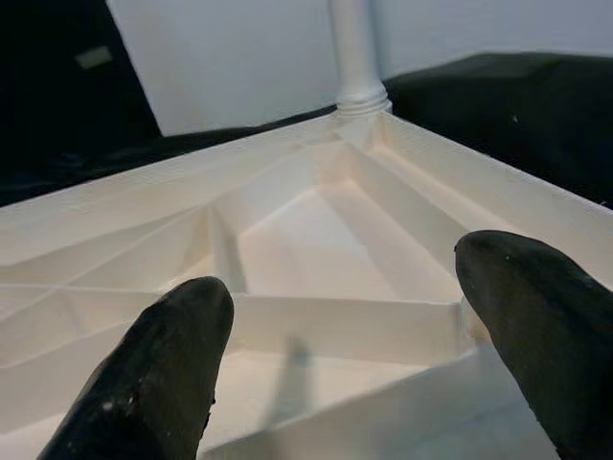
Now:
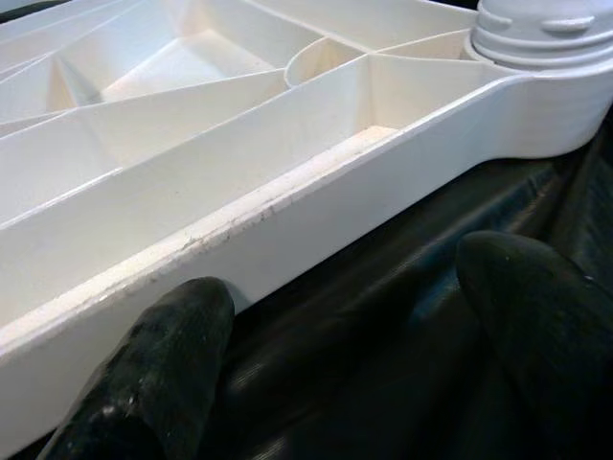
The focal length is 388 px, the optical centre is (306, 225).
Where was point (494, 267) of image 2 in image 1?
on the gripper
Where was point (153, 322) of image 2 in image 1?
on the gripper
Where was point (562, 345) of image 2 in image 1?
on the gripper
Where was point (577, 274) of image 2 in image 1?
on the gripper
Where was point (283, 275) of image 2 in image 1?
out of view
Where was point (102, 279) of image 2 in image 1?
out of view
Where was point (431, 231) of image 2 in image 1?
out of view
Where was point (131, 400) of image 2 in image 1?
on the gripper
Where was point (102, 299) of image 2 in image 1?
out of view
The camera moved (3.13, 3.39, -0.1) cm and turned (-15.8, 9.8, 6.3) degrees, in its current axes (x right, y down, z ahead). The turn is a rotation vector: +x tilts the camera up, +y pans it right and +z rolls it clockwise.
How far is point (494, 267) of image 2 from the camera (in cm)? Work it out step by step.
Same point in image 1: it moves with the camera, so can't triangulate
Depth ~ 8.2 cm
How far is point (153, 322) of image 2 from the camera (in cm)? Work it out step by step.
Same point in image 1: it moves with the camera, so can't triangulate
Depth ~ 7.0 cm
